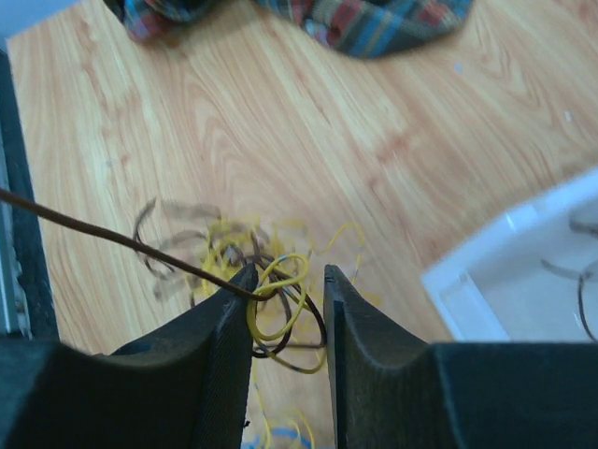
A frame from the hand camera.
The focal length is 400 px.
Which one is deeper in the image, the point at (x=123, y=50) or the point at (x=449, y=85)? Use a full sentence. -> Depth comparison of the point at (x=449, y=85) and the point at (x=123, y=50): the farther is the point at (x=123, y=50).
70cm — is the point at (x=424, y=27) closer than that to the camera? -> yes
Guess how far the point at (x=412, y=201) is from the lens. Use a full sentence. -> Seen from the camera, the point at (x=412, y=201) lies at a depth of 27.4cm.
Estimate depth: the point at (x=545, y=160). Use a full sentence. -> Seen from the camera, the point at (x=545, y=160) lies at a depth of 26.3cm.
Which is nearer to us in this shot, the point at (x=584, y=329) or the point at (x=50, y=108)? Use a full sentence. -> Of the point at (x=584, y=329) and the point at (x=50, y=108), the shallower in depth is the point at (x=584, y=329).
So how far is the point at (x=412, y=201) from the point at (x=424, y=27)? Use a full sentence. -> Between the point at (x=412, y=201) and the point at (x=424, y=27), the distance is 13.5cm.
